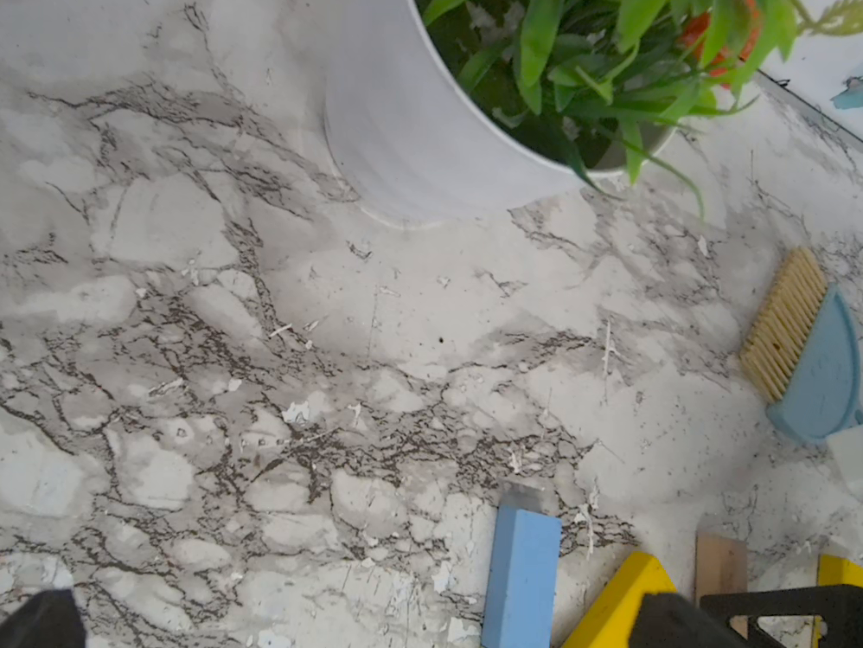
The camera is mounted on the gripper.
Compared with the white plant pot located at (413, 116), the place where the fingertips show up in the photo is lower.
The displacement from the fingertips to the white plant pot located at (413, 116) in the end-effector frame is 2.1 cm right, 4.7 cm up and 13.8 cm forward.
